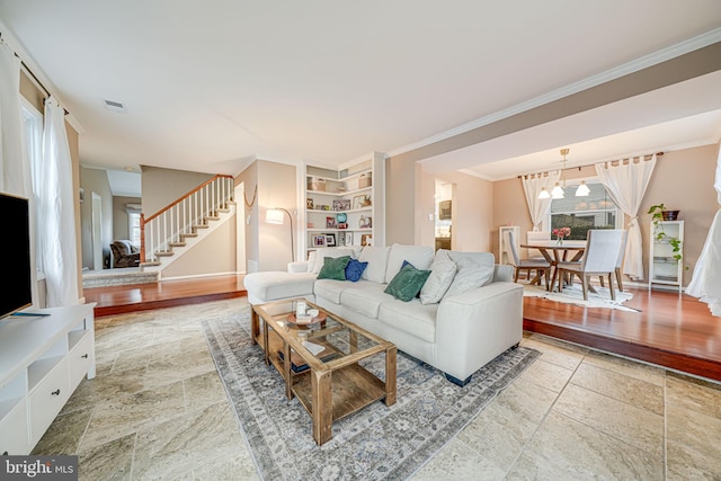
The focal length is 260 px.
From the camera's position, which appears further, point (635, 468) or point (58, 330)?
point (58, 330)

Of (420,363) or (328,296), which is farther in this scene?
(328,296)

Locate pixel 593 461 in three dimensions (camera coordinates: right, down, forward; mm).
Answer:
(1088, 1033, 1197)

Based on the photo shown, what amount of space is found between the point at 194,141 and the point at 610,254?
6141 millimetres

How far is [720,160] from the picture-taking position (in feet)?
7.41

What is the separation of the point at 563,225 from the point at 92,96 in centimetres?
789

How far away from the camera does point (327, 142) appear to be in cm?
397

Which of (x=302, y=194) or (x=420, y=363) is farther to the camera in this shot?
(x=302, y=194)

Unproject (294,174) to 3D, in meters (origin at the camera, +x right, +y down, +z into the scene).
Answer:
(-1.27, -1.28, 4.94)

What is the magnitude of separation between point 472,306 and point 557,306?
2270 mm

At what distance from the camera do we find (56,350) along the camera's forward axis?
1.50 m

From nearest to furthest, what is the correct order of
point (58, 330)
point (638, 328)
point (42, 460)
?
point (42, 460) < point (58, 330) < point (638, 328)

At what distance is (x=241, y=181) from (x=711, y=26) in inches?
252

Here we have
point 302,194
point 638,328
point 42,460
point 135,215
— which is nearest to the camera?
point 42,460

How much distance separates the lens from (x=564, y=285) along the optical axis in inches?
173

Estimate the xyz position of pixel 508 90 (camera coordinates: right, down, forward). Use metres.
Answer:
(1.48, -1.49, 2.55)

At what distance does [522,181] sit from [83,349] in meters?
7.48

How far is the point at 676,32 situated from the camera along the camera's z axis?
6.03 ft

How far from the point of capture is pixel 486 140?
3.18m

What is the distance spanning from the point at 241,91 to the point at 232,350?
97.7 inches

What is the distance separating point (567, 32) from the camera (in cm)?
182

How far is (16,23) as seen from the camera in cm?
173

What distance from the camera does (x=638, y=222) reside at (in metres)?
4.55
